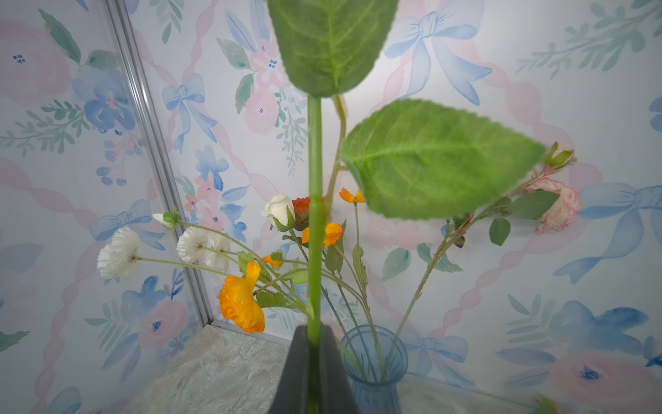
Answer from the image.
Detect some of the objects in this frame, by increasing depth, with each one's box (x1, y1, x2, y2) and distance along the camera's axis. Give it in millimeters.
1. orange flower: [219, 262, 265, 333], 239 mm
2. white flower: [97, 227, 139, 279], 283 mm
3. pink flower: [525, 178, 582, 234], 312 mm
4. white flower: [177, 227, 212, 264], 341 mm
5. white flower: [204, 233, 230, 272], 360 mm
6. white flower: [262, 194, 294, 229], 381 mm
7. pink flower: [249, 40, 289, 88], 485 mm
8. pink flower: [246, 88, 279, 135], 518 mm
9. pink flower: [196, 174, 222, 204], 651 mm
10. pink flower: [199, 204, 230, 231], 674 mm
11. pink flower: [185, 195, 198, 213], 687 mm
12. pink flower: [138, 300, 189, 349], 697 mm

